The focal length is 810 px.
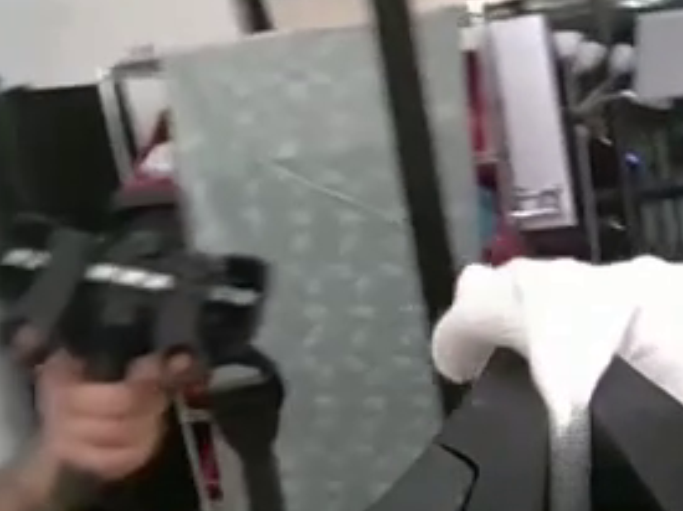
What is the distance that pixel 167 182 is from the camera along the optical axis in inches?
114.97

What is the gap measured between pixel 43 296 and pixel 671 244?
3.524 m

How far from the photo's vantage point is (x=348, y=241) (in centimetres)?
270.2

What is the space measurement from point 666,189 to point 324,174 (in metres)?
1.803

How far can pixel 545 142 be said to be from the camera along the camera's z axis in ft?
10.086

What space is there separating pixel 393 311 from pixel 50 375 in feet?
7.171

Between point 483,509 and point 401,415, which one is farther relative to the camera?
point 401,415

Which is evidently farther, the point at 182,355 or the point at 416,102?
the point at 416,102

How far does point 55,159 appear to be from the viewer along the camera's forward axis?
3141mm

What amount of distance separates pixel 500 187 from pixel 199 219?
1.029 meters

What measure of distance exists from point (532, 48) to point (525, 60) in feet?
0.220

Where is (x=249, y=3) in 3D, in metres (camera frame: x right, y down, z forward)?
(-0.453, -1.295, 4.229)

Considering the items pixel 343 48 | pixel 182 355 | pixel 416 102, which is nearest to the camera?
pixel 182 355

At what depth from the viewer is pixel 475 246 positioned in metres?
2.592

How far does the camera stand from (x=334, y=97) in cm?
262.7

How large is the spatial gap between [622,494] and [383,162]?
257.5 cm

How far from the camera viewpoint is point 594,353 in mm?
93

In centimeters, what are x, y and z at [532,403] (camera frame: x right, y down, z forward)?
(2.0, 1.5, 8.2)

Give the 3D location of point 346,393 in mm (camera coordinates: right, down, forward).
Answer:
(28, 472, 2804)

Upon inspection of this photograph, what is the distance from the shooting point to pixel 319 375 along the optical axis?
282.0 cm

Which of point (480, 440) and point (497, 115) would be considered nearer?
point (480, 440)

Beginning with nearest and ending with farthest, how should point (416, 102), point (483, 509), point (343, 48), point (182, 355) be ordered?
point (483, 509)
point (182, 355)
point (416, 102)
point (343, 48)

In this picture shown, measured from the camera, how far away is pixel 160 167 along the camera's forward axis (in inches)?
115.03
